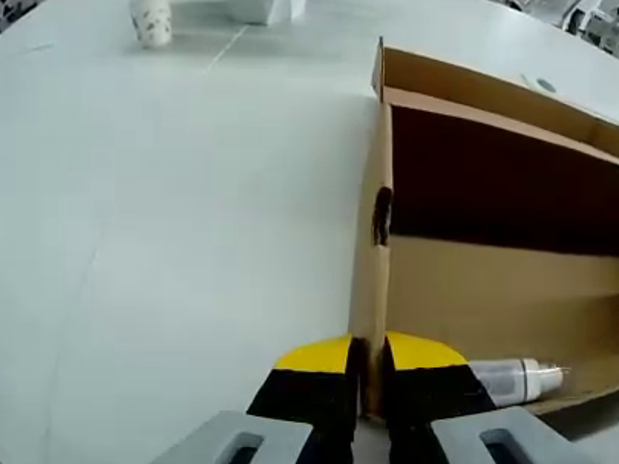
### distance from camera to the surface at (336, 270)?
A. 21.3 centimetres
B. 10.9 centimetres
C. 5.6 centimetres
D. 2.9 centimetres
A. 21.3 centimetres

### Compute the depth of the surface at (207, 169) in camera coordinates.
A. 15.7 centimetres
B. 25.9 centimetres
B. 25.9 centimetres

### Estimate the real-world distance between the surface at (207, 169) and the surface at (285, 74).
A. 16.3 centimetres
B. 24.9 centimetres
A. 16.3 centimetres

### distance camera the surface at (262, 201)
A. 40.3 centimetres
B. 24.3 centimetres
B. 24.3 centimetres

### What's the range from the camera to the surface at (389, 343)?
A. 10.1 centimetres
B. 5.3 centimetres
A. 10.1 centimetres

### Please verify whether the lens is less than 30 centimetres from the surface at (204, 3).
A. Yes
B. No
B. No

